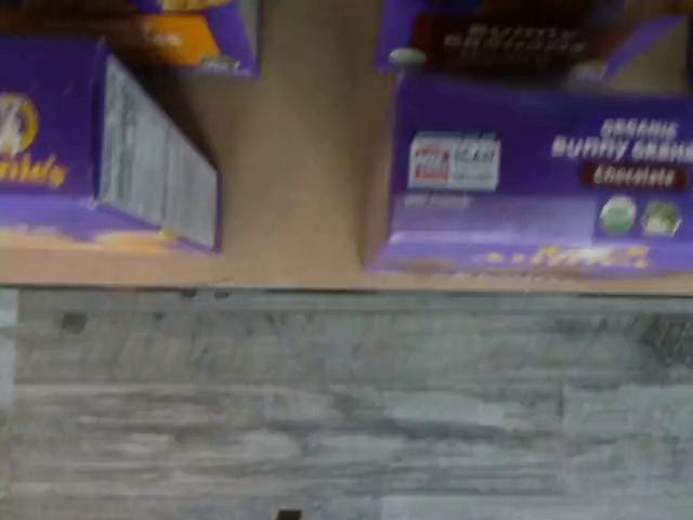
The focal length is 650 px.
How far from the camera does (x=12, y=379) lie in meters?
0.446

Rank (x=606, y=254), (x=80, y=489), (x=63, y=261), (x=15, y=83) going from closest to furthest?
(x=15, y=83) → (x=606, y=254) → (x=63, y=261) → (x=80, y=489)

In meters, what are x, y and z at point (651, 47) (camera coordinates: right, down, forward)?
(0.186, -0.141, 0.413)

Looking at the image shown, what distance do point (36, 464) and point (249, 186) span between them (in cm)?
24.3

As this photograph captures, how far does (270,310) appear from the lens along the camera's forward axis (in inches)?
17.93

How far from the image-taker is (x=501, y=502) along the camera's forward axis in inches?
17.88

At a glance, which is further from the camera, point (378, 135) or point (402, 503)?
point (402, 503)

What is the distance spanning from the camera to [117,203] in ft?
0.669

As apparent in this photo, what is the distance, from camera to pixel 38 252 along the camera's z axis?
15.01 inches

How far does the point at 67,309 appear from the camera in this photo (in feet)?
1.474

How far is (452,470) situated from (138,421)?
0.218m

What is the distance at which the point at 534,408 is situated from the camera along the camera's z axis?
45.8 centimetres

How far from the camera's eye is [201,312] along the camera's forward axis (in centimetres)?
45.4

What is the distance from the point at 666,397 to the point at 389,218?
0.358 m

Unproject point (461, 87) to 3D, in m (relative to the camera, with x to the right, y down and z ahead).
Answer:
(0.031, -0.054, 0.191)

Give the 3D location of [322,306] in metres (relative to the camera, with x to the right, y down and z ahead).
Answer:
(-0.024, 0.024, 0.457)

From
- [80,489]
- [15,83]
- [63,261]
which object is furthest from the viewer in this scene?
[80,489]

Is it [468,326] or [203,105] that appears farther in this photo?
[468,326]

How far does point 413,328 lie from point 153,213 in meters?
0.252

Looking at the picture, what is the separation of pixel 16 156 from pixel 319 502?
334mm

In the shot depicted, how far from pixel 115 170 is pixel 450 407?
12.47 inches

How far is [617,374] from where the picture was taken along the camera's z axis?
461mm

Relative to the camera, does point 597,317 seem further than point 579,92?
Yes
